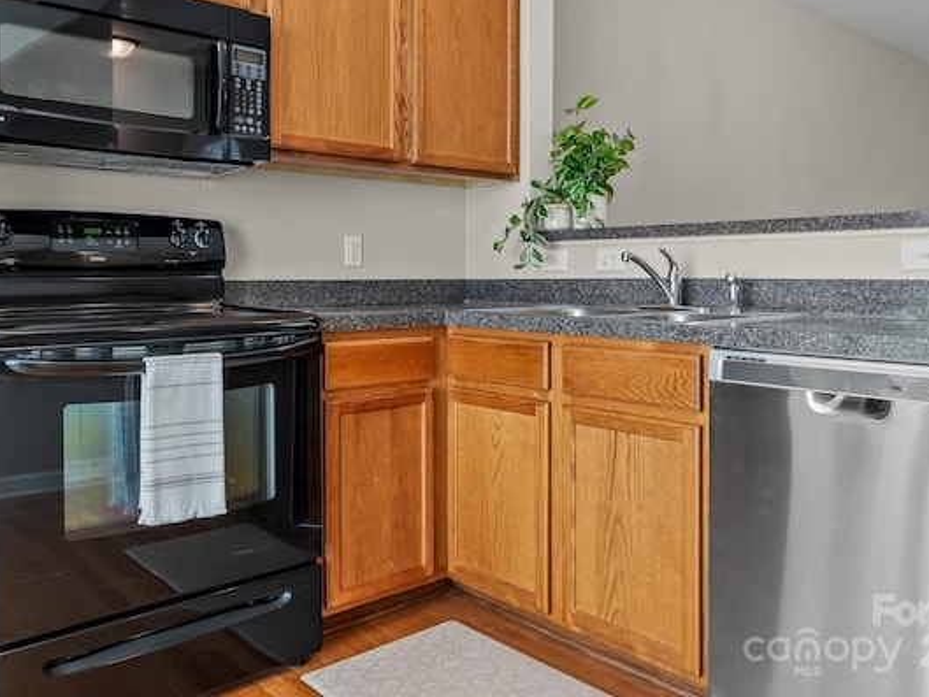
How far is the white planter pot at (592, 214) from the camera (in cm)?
284.8
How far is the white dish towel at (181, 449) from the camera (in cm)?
189.1
